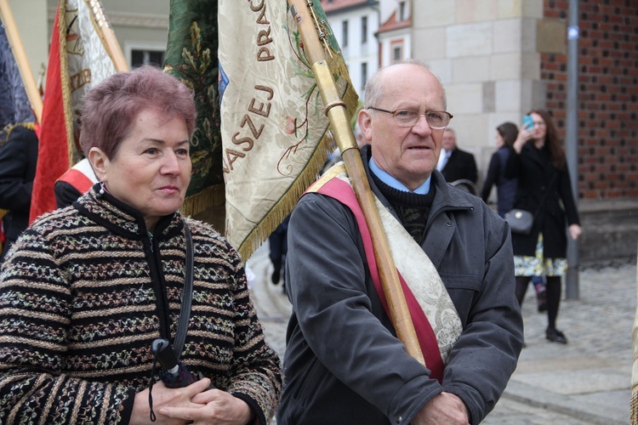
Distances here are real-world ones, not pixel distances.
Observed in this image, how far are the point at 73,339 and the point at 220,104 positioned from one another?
1.71 meters

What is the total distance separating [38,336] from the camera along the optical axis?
217 cm

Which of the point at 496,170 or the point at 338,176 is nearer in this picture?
the point at 338,176

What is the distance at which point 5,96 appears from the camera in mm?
6168

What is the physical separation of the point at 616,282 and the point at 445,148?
2.74 metres

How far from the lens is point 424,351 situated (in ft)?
9.25

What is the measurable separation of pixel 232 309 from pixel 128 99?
0.64 metres

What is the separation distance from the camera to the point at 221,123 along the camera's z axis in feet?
12.4

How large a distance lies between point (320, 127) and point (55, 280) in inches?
63.8

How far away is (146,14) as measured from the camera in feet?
66.0

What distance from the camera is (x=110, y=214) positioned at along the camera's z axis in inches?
93.3

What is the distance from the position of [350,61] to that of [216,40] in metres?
75.3

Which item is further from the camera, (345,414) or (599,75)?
(599,75)

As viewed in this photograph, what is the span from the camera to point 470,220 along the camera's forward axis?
9.95ft

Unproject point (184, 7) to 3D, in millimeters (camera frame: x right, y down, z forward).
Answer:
(-585, -891, 3914)

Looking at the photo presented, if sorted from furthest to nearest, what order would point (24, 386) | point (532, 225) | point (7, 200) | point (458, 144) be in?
point (458, 144) → point (532, 225) → point (7, 200) → point (24, 386)

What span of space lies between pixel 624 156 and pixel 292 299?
422 inches

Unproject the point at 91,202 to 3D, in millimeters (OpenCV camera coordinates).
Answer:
(-600, -26, 2379)

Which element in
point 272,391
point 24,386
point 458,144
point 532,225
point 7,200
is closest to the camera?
point 24,386

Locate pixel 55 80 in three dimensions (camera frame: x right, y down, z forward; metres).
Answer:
(-1.41, -0.71, 4.84)

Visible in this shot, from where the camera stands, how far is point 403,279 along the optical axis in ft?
9.25

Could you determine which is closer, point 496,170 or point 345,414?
point 345,414

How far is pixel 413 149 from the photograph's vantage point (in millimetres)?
3000
